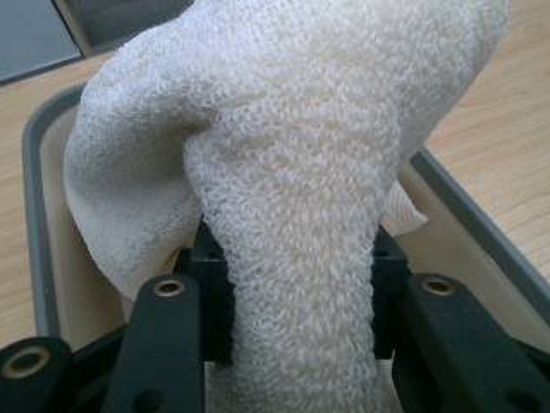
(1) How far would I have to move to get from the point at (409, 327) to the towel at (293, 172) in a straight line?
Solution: Straight line: 3.7 centimeters.
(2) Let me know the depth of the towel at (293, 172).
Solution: It's about 7.6 centimeters away.
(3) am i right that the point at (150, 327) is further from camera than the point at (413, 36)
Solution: No
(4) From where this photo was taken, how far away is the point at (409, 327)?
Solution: Somewhere near 7.2 centimeters.
